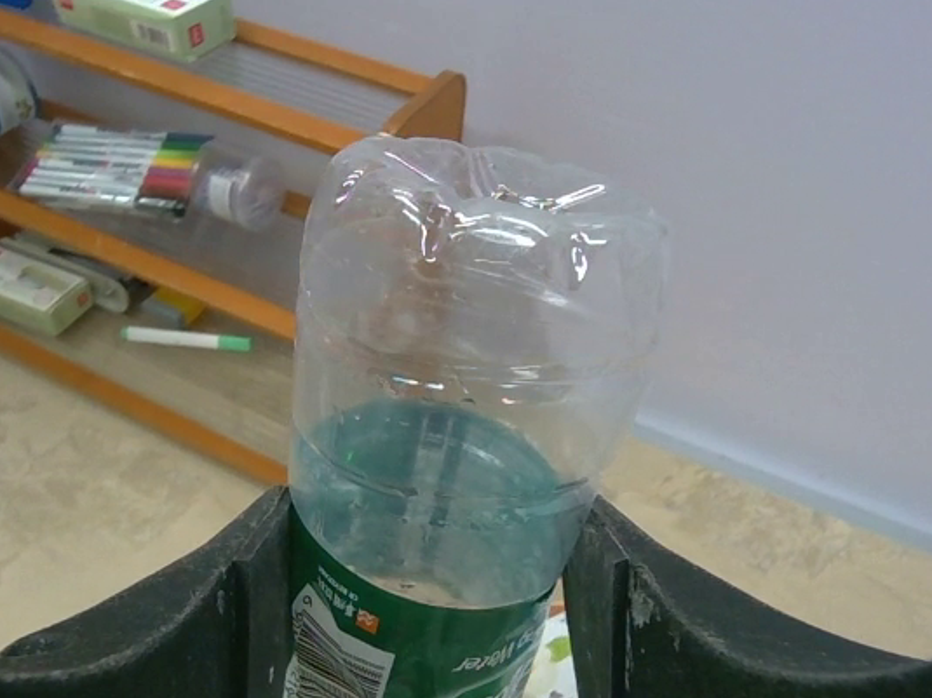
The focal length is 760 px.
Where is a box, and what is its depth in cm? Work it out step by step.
Location: (166, 30)
Edges: (72, 26), (234, 26)
Apparent size = 234 - 72 = 162 px
True size ≈ 11.1 cm
Depth = focal length · true size / apparent size = 760 · 11.1 / 162 = 52.1 cm
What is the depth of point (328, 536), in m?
0.12
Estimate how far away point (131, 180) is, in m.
0.62
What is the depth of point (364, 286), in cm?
11.2
